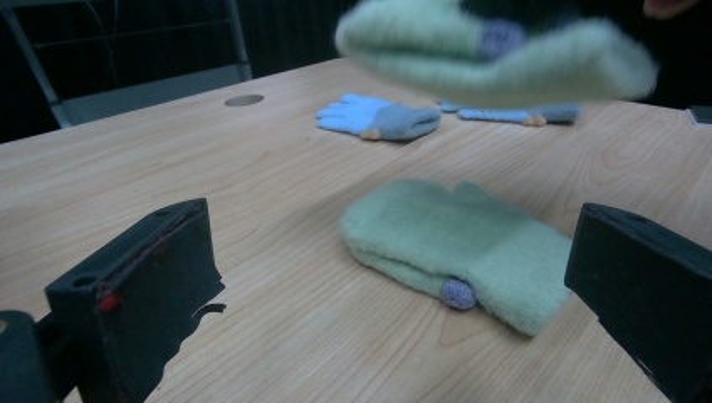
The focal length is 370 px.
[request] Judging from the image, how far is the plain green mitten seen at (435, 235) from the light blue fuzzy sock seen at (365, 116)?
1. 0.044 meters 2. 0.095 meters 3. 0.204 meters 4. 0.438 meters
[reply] 3
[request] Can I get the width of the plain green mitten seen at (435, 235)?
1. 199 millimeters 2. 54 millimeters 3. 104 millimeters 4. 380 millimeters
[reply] 3
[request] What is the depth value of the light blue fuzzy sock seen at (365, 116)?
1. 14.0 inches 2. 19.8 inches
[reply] 1
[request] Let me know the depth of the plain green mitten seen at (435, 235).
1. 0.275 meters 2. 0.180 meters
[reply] 2
